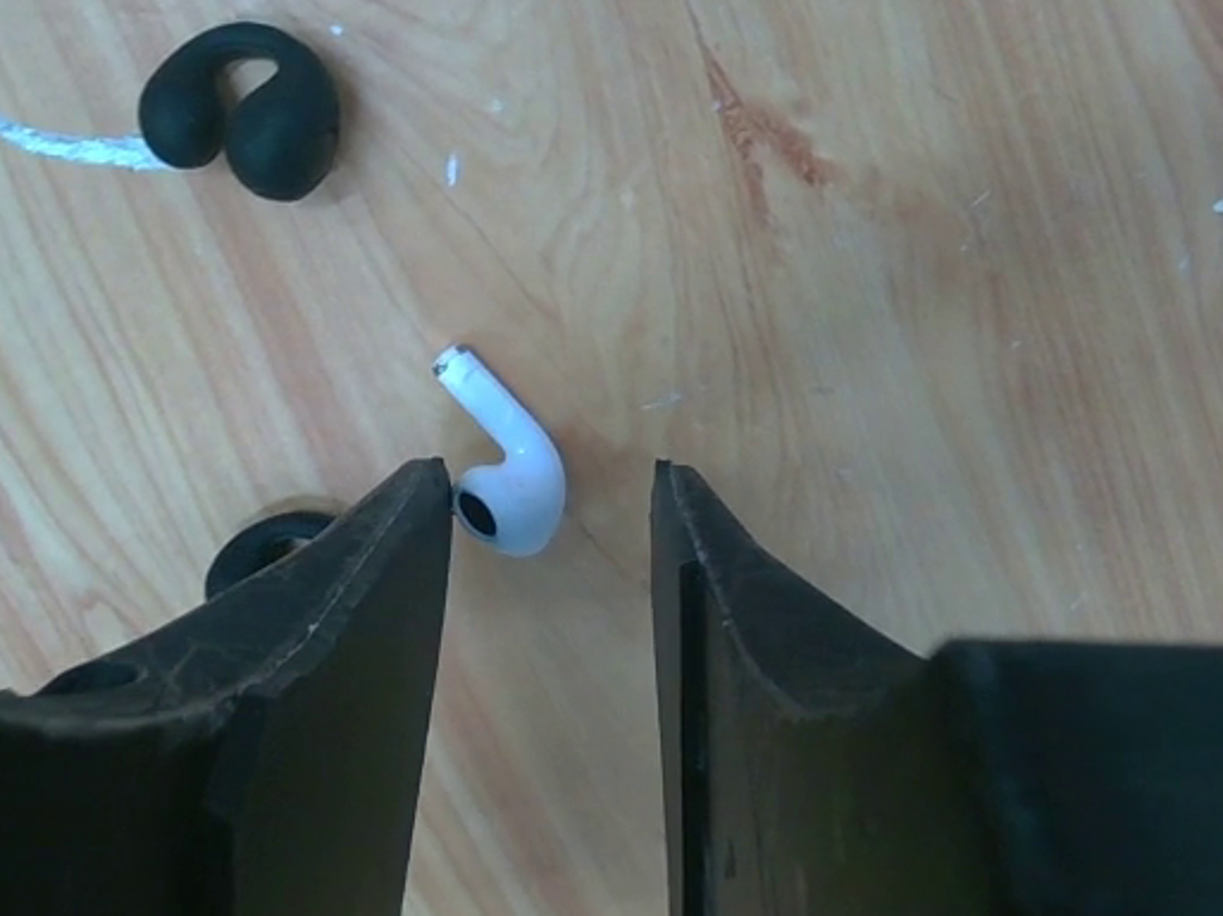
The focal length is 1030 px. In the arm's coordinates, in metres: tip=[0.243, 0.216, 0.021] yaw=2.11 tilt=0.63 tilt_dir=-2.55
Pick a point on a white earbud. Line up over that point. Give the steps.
White earbud: at (516, 490)
Going straight down, the gripper lands at: (540, 476)
Gap right in the image ≈ -0.004 m
Gap up in the image ≈ -0.002 m
Image right, in the arm's axes = (cos(yaw), sin(yaw)) = (cos(2.11), sin(2.11)) = (-0.513, 0.858)
Image up, in the arm's axes = (-sin(yaw), cos(yaw)) = (-0.858, -0.513)
Move = gap right × image right + gap up × image up = -0.004 × (-0.513, 0.858) + (-0.002) × (-0.858, -0.513) = (0.004, -0.002) m
Goal = tip + move = (0.243, 0.216) + (0.004, -0.002) = (0.247, 0.214) m
Length of the move = √(0.004² + (-0.002)²) = 0.004 m
Lined up before moving (within 0.02 m)? 0.004 < 0.02, so yes
